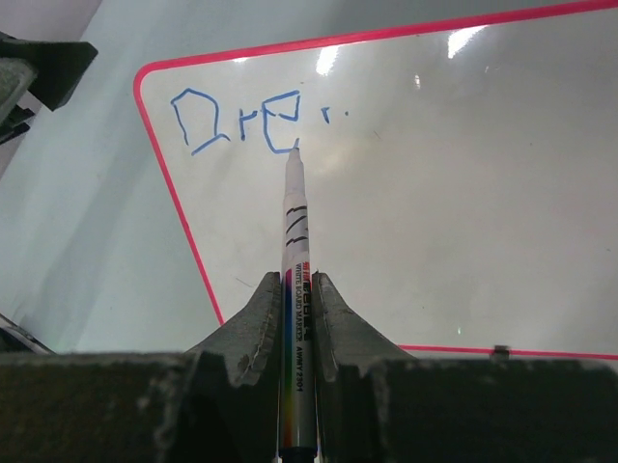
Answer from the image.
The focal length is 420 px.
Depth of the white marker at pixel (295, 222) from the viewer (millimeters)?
159 mm.

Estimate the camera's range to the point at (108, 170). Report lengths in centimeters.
58.9 cm.

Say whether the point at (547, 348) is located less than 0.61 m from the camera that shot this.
Yes.

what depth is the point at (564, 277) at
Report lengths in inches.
13.3 in.

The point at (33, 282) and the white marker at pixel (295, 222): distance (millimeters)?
576 mm.

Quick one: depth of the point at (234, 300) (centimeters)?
43.4 cm.

